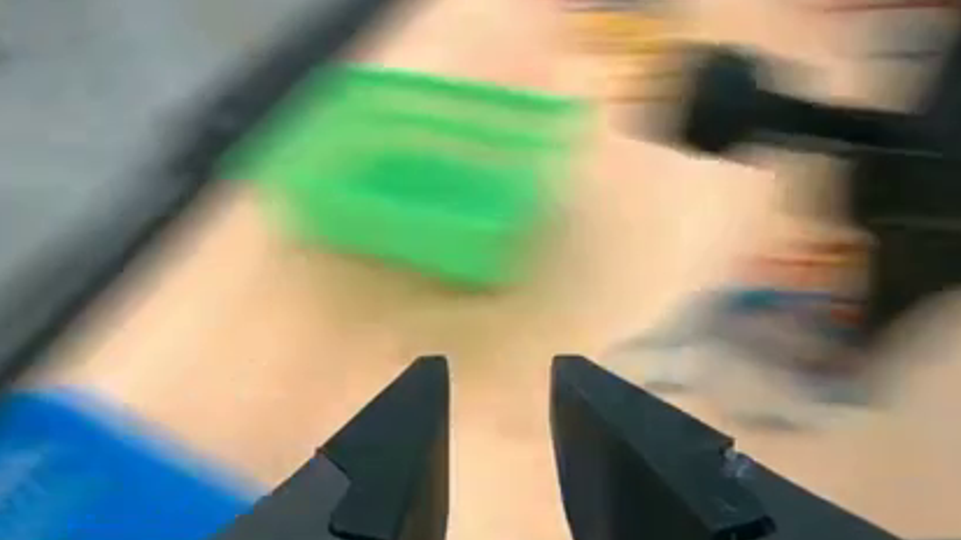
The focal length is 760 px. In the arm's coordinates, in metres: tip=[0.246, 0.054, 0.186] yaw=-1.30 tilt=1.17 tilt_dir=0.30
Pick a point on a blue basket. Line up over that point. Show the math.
Blue basket: at (52, 475)
Going straight down, the gripper lands: below the image
Error right in the image ~ -0.183 m
Error up in the image ~ 0.106 m
Image right, in the arm's axes = (cos(yaw), sin(yaw)) = (cos(-1.30), sin(-1.30)) = (0.267, -0.964)
Image up, in the arm's axes = (-sin(yaw), cos(yaw)) = (0.964, 0.267)
Move = error right * image right + error up * image up = -0.183 * (0.267, -0.964) + 0.106 * (0.964, 0.267) = (0.053, 0.205) m
New position = tip + move = (0.246, 0.054) + (0.053, 0.205) = (0.299, 0.259) m
Distance to move = sqrt(0.053**2 + 0.205**2) = 0.212 m
Lined up to begin with (within 0.02 m)? 0.212 >= 0.02, so no
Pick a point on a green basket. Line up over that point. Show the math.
Green basket: at (408, 159)
Going straight down, the gripper lands: below the image
Error right in the image ~ -0.036 m
Error up in the image ~ 0.320 m
Image right, in the arm's axes = (cos(yaw), sin(yaw)) = (cos(-1.30), sin(-1.30)) = (0.267, -0.964)
Image up, in the arm's axes = (-sin(yaw), cos(yaw)) = (0.964, 0.267)
Move = error right * image right + error up * image up = -0.036 * (0.267, -0.964) + 0.320 * (0.964, 0.267) = (0.299, 0.120) m
New position = tip + move = (0.246, 0.054) + (0.299, 0.120) = (0.545, 0.174) m
Distance to move = sqrt(0.299**2 + 0.120**2) = 0.322 m
Lined up to begin with (within 0.02 m)? 0.322 >= 0.02, so no
